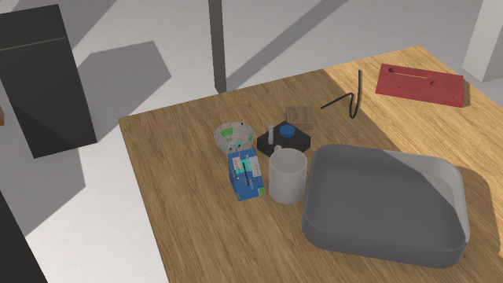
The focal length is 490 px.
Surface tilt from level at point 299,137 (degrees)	1°
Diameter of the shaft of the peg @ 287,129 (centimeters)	3 centimetres
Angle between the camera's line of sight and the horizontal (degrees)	41°
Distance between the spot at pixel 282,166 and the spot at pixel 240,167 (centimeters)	8 centimetres
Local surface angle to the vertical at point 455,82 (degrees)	90°
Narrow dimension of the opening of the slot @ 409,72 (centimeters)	3 centimetres
